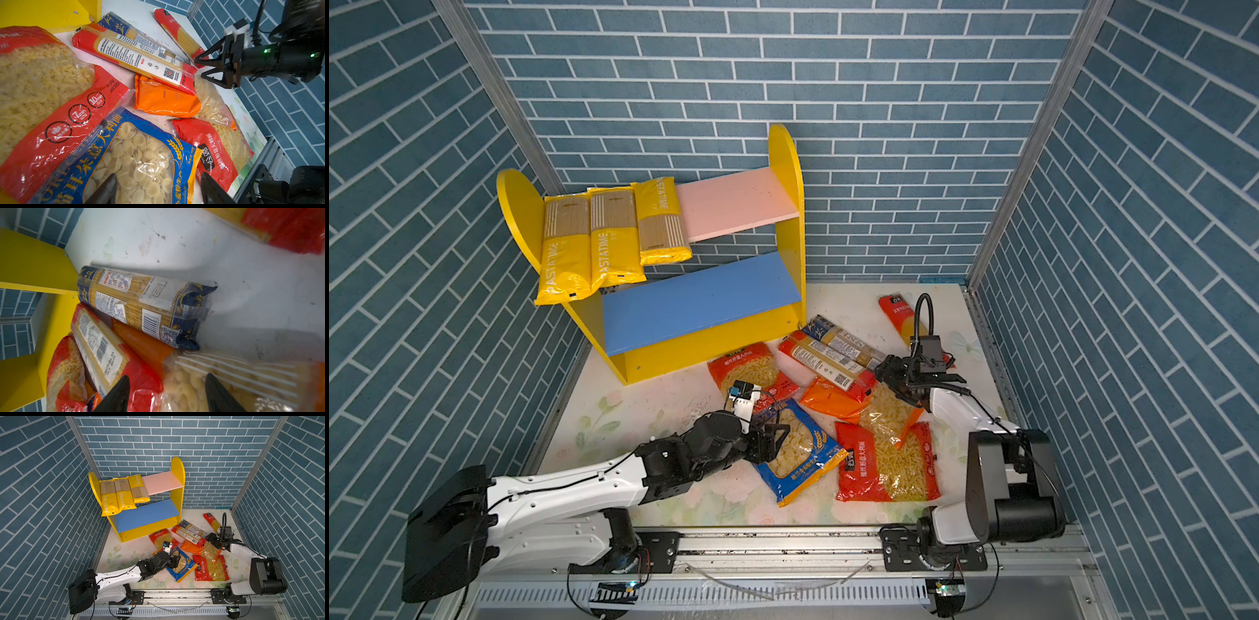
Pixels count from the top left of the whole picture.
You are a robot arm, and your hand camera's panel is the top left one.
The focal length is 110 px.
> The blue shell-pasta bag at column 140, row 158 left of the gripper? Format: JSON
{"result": true}
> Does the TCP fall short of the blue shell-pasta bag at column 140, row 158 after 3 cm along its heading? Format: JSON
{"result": true}
